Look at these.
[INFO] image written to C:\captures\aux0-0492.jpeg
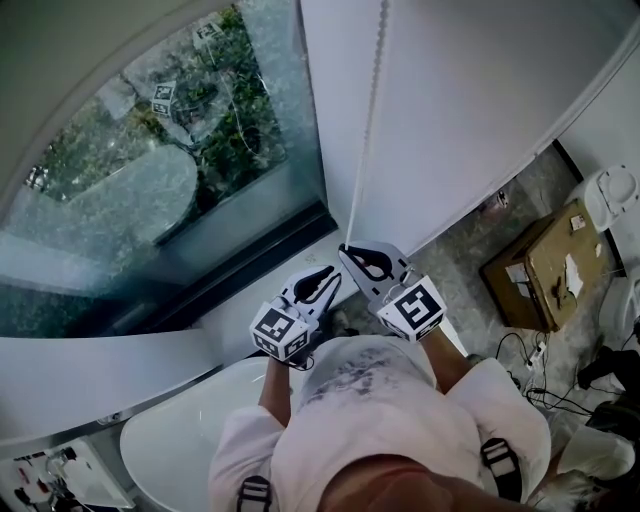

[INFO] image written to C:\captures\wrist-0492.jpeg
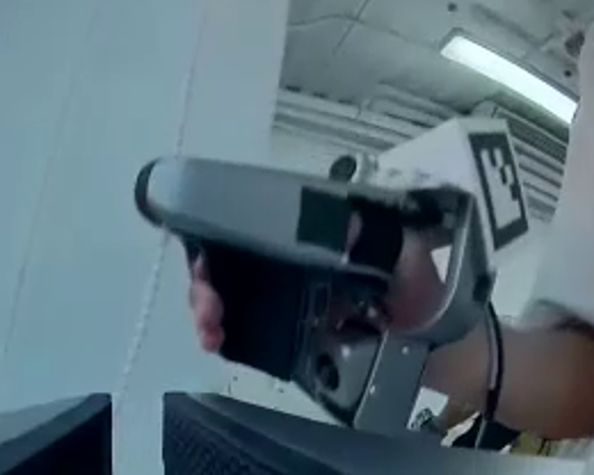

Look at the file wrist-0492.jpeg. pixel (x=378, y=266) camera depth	5.5 in
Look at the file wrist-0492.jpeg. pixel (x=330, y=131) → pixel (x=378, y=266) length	108.9 in
